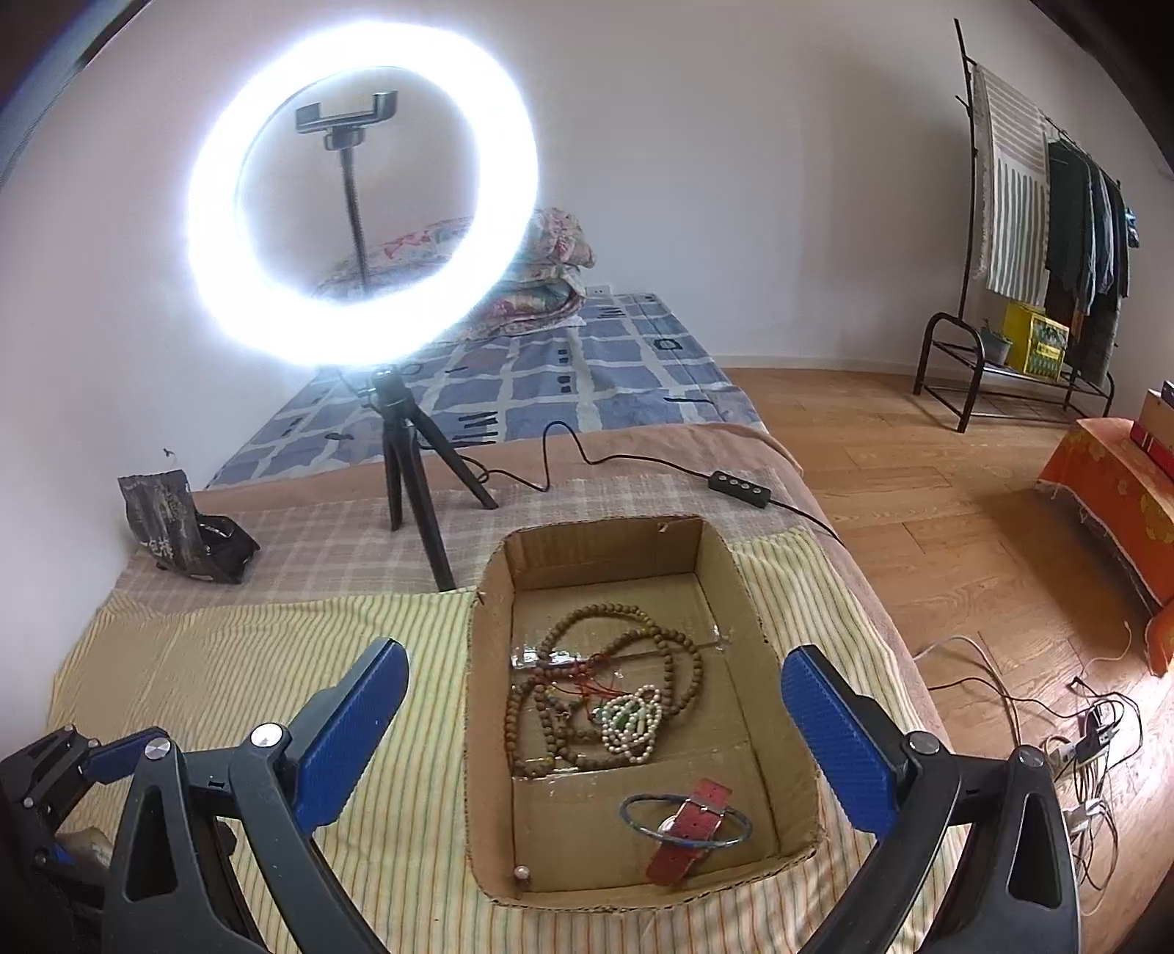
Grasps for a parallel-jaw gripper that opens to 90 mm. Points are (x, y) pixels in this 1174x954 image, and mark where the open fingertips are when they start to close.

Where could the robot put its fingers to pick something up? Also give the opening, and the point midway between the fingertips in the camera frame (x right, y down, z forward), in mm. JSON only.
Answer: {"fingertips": [[608, 867], [754, 787]], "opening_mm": 89, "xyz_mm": [49, 165, 188]}

